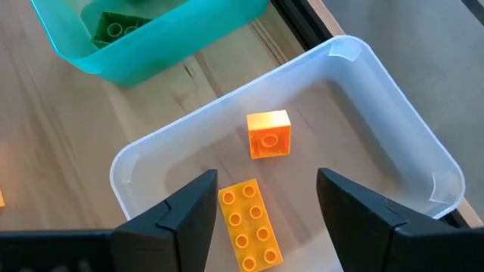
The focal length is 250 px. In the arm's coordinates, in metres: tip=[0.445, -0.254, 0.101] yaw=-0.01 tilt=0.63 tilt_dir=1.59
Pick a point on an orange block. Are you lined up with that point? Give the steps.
Orange block: pixel (251, 233)
Spot straight below the gripper: (261, 190)
Error right in the picture ≈ -0.009 m
Error up in the picture ≈ -0.031 m
Picture right, in the arm's axes = (cos(yaw), sin(yaw)) = (cos(-0.01), sin(-0.01)) = (1.000, -0.010)
Picture up, in the arm's axes = (-sin(yaw), cos(yaw)) = (0.010, 1.000)
Move = error right × picture right + error up × picture up = -0.009 × (1.000, -0.010) + (-0.031) × (0.010, 1.000) = (-0.009, -0.031) m
Goal = tip + move = (0.445, -0.254) + (-0.009, -0.031) = (0.436, -0.285) m
Length of the move = √((-0.009)² + (-0.031)²) = 0.032 m
Lined up (within 0.02 m)? 0.032 ≥ 0.02, so no
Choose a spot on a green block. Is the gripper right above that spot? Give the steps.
Green block: pixel (116, 25)
Spot straight below the gripper: (261, 190)
Error right in the picture ≈ -0.131 m
Error up in the picture ≈ 0.145 m
Picture right, in the arm's axes = (cos(yaw), sin(yaw)) = (cos(-0.01), sin(-0.01)) = (1.000, -0.010)
Picture up, in the arm's axes = (-sin(yaw), cos(yaw)) = (0.010, 1.000)
Move = error right × picture right + error up × picture up = -0.131 × (1.000, -0.010) + 0.145 × (0.010, 1.000) = (-0.130, 0.146) m
Goal = tip + move = (0.445, -0.254) + (-0.130, 0.146) = (0.315, -0.108) m
Length of the move = √((-0.130)² + 0.146²) = 0.195 m
Lined up (within 0.02 m)? 0.195 ≥ 0.02, so no
